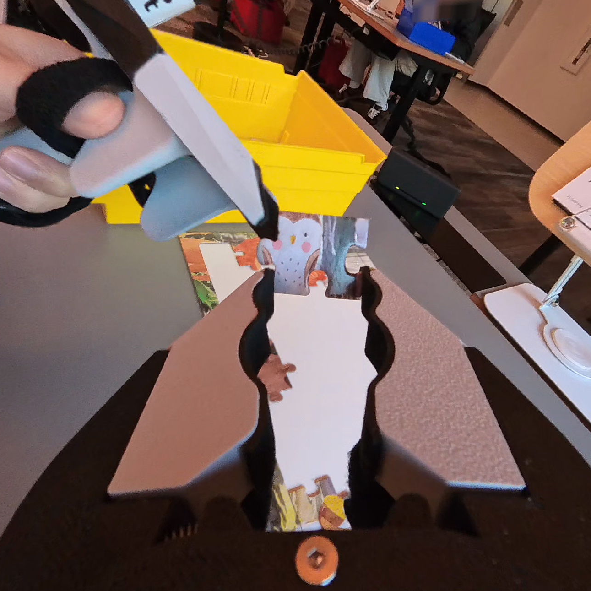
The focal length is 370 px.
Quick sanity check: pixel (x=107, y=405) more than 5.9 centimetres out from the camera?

yes

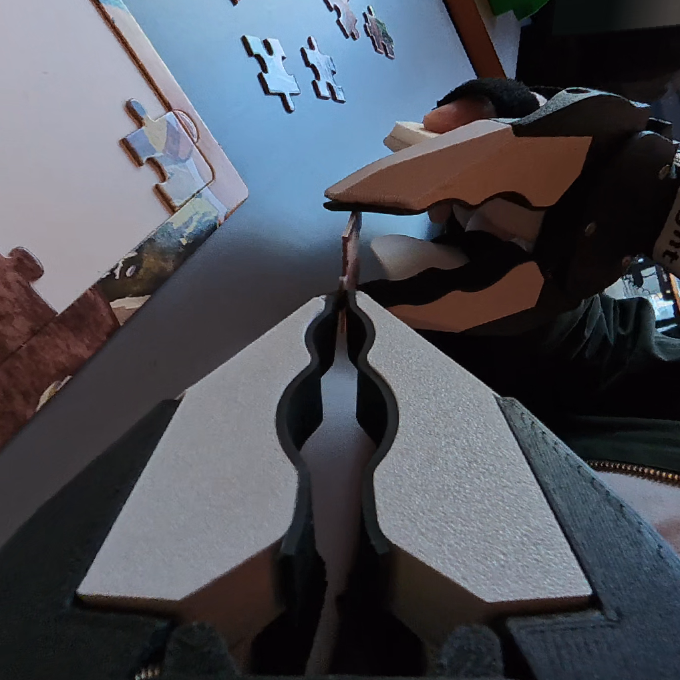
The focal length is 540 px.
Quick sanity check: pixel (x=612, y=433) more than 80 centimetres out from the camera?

no

